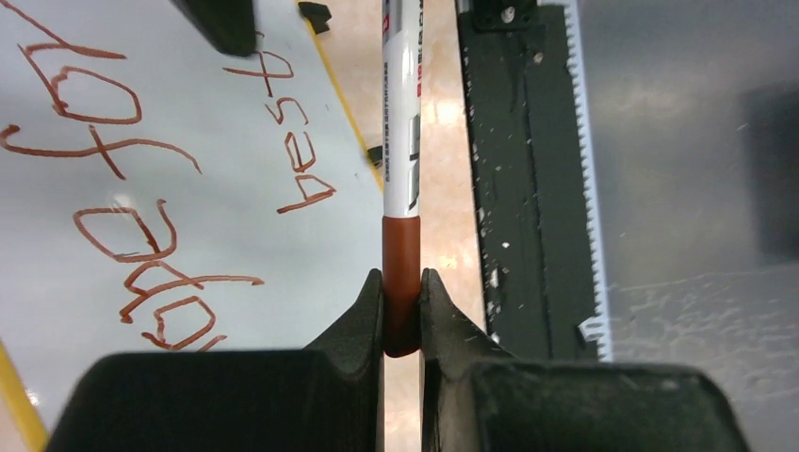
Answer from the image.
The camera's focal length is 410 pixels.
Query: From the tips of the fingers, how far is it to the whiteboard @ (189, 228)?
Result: 0.138 metres
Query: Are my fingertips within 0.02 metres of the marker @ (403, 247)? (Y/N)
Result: N
